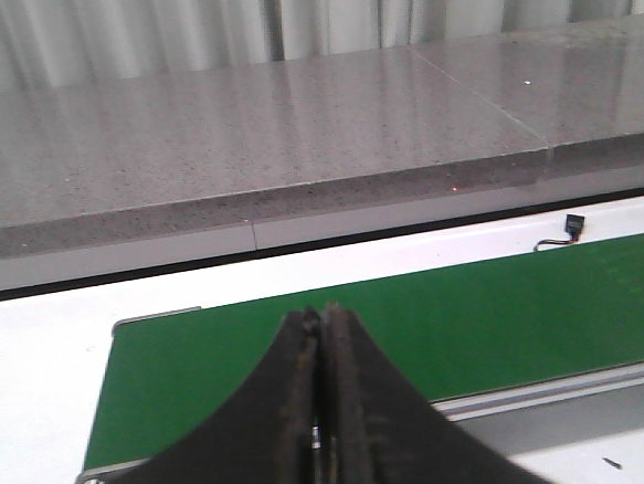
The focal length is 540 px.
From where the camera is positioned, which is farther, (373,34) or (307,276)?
(373,34)

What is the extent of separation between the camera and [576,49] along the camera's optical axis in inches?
40.57

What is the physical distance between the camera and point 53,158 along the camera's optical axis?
76.3 centimetres

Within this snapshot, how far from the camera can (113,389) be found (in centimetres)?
41.9

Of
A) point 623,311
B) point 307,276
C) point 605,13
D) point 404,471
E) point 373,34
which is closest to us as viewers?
point 404,471

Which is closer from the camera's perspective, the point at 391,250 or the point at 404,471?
the point at 404,471

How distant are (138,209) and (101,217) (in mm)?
42

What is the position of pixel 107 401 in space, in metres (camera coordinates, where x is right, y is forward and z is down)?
(-0.159, 0.408, 0.118)

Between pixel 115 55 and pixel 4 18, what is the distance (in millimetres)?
211

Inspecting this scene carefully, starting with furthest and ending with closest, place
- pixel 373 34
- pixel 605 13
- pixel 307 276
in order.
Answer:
pixel 605 13 → pixel 373 34 → pixel 307 276

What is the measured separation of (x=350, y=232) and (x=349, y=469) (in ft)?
2.032

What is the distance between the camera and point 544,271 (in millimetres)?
492

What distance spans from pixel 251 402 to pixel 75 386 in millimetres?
503

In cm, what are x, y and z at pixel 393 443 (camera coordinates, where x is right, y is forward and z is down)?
(0.9, 7.0, 2.5)

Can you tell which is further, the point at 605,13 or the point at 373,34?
the point at 605,13

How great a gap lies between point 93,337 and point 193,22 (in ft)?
2.442

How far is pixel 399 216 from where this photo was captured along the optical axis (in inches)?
27.13

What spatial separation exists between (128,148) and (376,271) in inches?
15.91

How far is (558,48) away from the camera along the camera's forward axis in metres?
1.050

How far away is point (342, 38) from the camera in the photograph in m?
1.154

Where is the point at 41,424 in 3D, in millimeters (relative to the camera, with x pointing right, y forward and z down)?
(-245, 482, 159)

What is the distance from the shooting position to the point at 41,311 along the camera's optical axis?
24.53 inches

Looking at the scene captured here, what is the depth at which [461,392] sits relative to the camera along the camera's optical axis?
1.264ft
